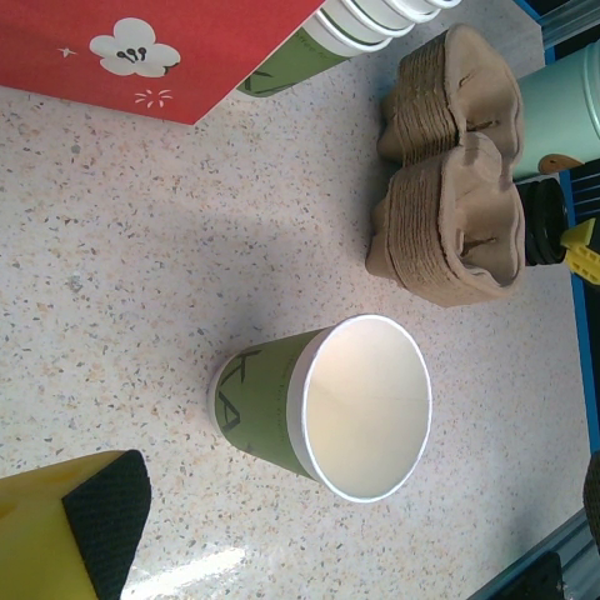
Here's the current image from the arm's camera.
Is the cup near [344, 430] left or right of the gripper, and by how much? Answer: Left by 13 mm
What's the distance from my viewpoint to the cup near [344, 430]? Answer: 281 mm
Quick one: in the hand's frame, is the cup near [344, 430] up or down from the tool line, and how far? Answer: Down by 123 mm
